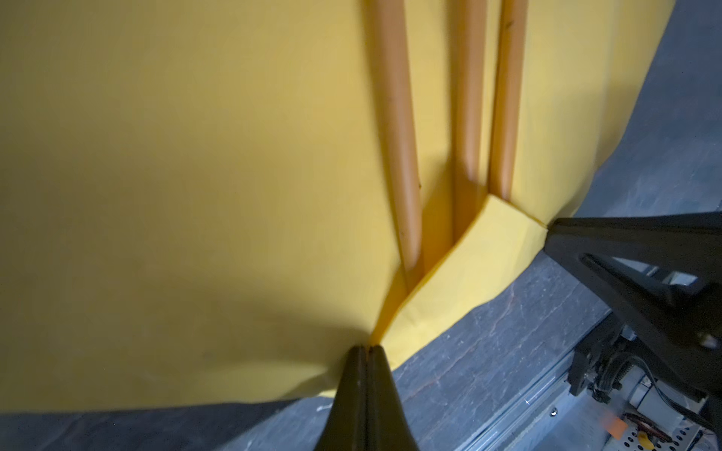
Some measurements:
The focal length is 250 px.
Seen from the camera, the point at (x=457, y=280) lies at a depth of 0.099 m.
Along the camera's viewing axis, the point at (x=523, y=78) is 0.087 m out.
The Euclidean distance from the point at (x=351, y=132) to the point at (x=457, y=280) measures 0.068 m.
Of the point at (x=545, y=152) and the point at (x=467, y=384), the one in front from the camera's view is the point at (x=545, y=152).
